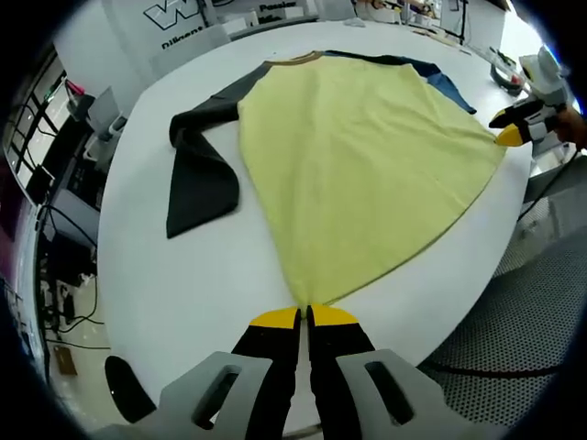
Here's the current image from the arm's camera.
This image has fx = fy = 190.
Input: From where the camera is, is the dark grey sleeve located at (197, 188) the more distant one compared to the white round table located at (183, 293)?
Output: Yes
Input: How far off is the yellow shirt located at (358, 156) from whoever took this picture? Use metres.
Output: Approx. 0.171 m
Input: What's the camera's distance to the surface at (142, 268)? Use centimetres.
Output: Approx. 15.6 cm
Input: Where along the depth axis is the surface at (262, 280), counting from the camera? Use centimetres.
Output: Approx. 13.8 cm
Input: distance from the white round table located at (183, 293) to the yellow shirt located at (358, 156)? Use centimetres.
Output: Approx. 20.2 cm
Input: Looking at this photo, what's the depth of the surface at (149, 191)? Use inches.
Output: Approx. 8.0 in
